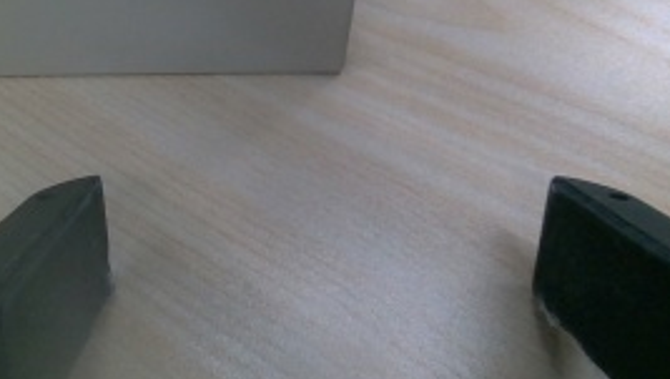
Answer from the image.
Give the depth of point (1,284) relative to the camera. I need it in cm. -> 5.9
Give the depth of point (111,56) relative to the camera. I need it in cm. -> 12.1
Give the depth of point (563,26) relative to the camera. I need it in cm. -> 14.4
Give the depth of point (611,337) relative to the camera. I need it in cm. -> 8.1
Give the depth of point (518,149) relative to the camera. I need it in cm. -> 12.6
